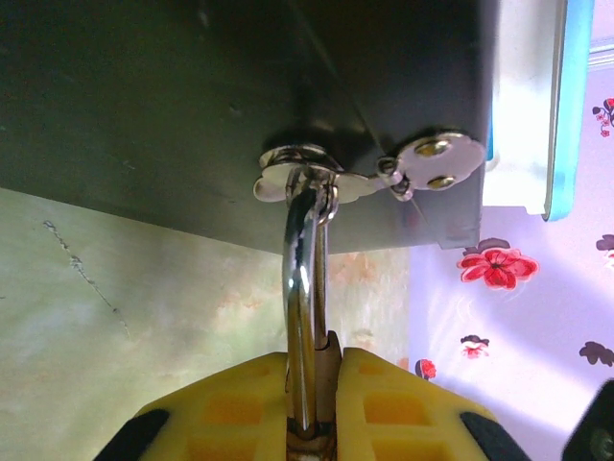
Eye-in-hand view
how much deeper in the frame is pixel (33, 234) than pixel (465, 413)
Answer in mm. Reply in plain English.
Compared with pixel (465, 413), pixel (33, 234) is farther from the lens by 26 millimeters.
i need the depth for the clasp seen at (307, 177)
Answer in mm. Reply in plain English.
From the viewpoint of this photo, the clasp seen at (307, 177) is 70 millimeters away.
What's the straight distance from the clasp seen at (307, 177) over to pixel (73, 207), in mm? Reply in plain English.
Pixel (73, 207) lies at a distance from the clasp seen at (307, 177) of about 67 millimeters.
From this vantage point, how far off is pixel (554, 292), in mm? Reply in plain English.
From where the picture was taken, pixel (554, 292) is about 588 millimeters away.
